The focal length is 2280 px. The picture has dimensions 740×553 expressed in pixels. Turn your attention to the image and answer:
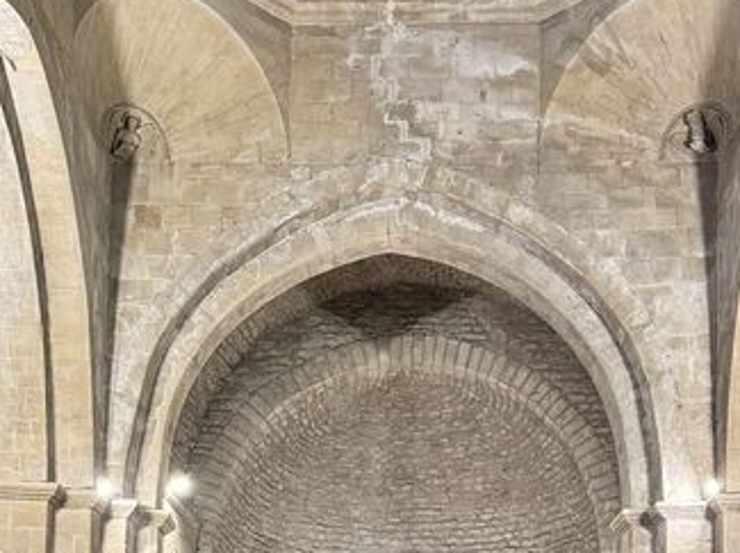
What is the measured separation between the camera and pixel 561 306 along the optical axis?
69.8 ft

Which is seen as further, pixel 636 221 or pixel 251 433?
pixel 251 433

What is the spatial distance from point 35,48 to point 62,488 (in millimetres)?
4559

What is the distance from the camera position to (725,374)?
2026 cm

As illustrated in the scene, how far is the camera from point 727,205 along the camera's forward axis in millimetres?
20468

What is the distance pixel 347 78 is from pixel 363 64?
0.20 m

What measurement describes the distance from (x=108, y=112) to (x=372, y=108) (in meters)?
2.46

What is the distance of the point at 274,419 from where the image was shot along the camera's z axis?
83.0 feet

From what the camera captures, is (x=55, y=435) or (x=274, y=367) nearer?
(x=55, y=435)

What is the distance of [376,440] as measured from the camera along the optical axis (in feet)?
89.9

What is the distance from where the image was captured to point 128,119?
2112cm

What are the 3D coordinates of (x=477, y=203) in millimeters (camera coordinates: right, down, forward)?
(999, -680, 21257)

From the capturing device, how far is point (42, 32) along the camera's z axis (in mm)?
17617

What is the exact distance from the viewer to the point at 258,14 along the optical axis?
20786 mm

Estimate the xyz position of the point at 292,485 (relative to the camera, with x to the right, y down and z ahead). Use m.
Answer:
(-0.92, 2.50, 27.17)

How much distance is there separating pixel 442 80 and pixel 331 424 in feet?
22.2

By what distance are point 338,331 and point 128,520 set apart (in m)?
5.07

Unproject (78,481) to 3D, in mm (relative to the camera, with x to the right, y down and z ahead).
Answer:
(-2591, 1822, 20223)

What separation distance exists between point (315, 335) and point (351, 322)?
433mm

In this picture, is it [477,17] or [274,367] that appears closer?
[477,17]

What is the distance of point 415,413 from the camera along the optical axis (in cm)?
2696
